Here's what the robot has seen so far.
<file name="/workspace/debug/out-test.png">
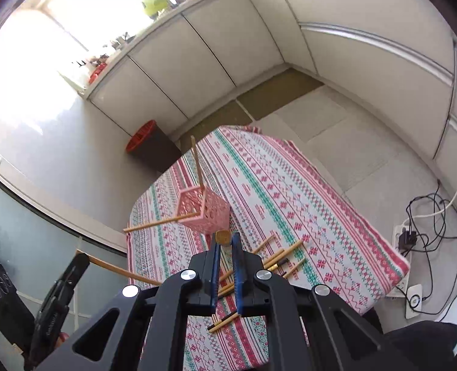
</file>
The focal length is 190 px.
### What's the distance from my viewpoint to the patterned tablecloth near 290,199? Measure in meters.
About 0.360 m from the camera.

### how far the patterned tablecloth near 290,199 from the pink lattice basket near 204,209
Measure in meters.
0.171 m

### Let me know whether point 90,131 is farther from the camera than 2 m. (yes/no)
no

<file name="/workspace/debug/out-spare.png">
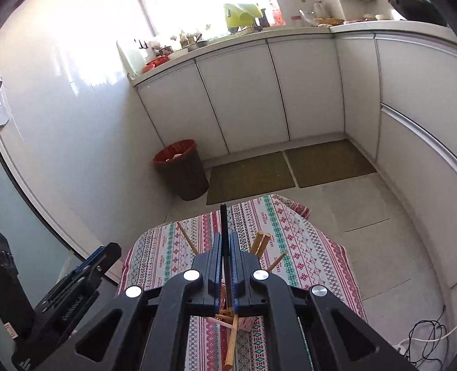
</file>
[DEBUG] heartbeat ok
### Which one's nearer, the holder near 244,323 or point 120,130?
Pretty sure it's the holder near 244,323.

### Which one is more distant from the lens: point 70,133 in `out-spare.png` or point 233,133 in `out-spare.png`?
Point 233,133 in `out-spare.png` lies farther out.

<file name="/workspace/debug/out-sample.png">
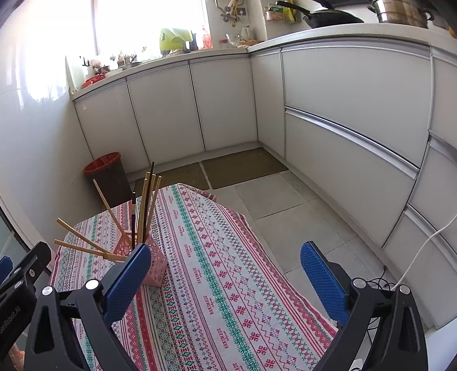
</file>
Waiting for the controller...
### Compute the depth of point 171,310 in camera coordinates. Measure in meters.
0.274 m, roughly.

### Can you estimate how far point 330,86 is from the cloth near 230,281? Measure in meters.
0.676 m or so.

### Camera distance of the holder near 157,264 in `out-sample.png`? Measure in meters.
Depth: 0.324 m.

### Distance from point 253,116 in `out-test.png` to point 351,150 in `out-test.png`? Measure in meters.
About 0.586 m apart.

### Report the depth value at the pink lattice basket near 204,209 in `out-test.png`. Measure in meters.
0.334 m.

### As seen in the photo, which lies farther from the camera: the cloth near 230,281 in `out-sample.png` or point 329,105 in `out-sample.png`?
Point 329,105 in `out-sample.png` is more distant.

